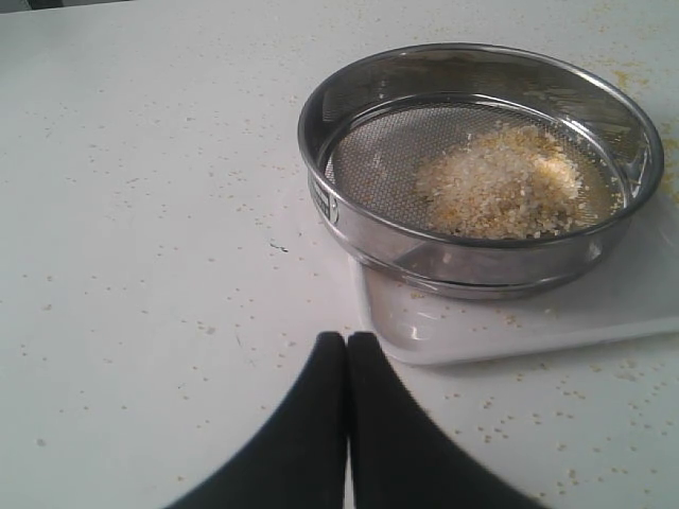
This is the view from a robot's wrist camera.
To be level with the white tray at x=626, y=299, the gripper must still advance 15.2 cm.
Straight-line range from the fingertips to the sieve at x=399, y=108: 30.7 cm.
Horizontally, the white tray is offset from the gripper to the right.
